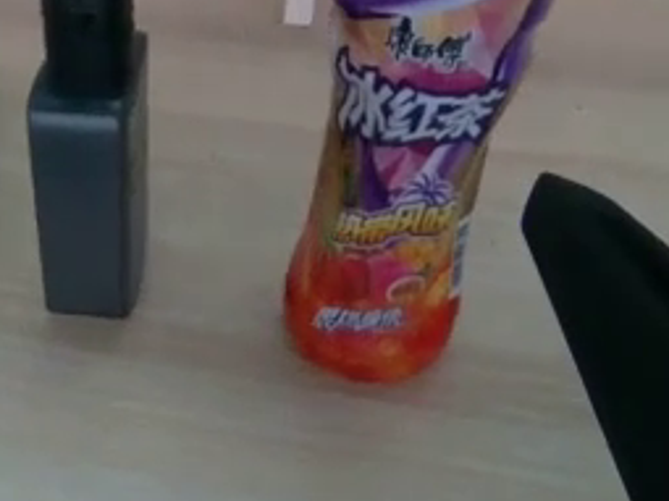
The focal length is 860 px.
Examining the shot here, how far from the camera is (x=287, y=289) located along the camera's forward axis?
0.334 meters

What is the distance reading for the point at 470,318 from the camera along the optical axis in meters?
0.368

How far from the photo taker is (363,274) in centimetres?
30.2

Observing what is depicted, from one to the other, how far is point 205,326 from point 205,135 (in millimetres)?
142

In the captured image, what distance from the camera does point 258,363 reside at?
1.100ft

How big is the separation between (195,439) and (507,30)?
0.167 metres

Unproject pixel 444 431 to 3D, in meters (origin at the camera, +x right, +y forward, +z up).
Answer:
(0.037, 0.324, -0.064)

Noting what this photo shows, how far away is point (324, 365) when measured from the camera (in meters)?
0.328

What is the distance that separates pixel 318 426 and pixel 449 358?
0.206 ft

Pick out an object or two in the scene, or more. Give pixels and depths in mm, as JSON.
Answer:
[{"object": "tea bottle", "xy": [428, 80], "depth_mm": 250}, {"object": "small dark pump bottle", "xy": [85, 137], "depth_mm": 279}]

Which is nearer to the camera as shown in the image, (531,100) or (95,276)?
(95,276)

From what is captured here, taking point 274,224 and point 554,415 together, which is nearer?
point 554,415

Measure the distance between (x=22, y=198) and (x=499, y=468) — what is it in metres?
0.235

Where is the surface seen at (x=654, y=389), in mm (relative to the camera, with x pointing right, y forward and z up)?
(33, 104, -15)

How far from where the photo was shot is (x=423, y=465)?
1.021 feet

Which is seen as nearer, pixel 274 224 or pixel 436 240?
pixel 436 240

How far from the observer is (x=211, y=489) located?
29.0 cm

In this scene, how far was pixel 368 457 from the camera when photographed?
1.017 feet
